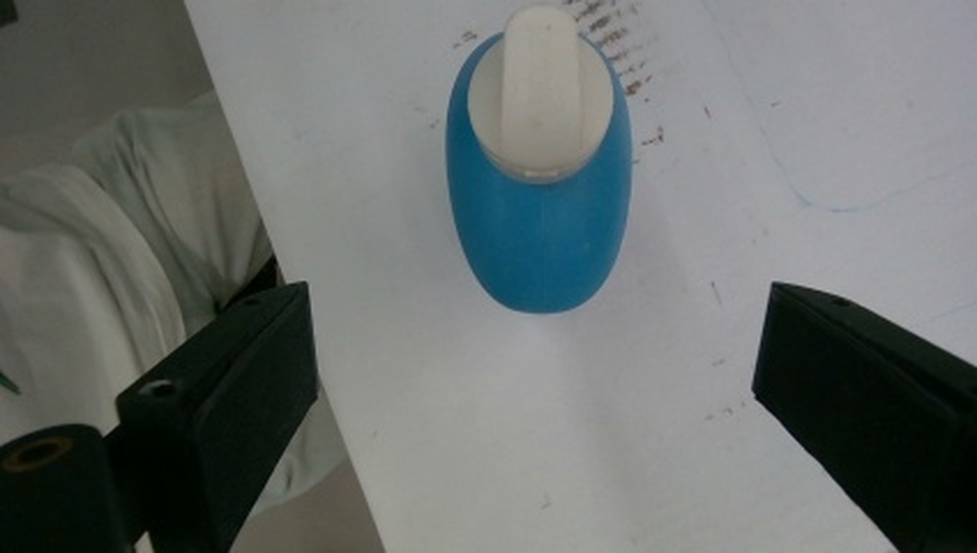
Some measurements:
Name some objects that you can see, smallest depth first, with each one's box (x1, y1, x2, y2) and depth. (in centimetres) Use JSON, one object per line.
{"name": "blue pump bottle", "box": [445, 7, 631, 313], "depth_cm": 11.0}
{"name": "white cloth", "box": [0, 94, 346, 512], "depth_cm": 41.5}

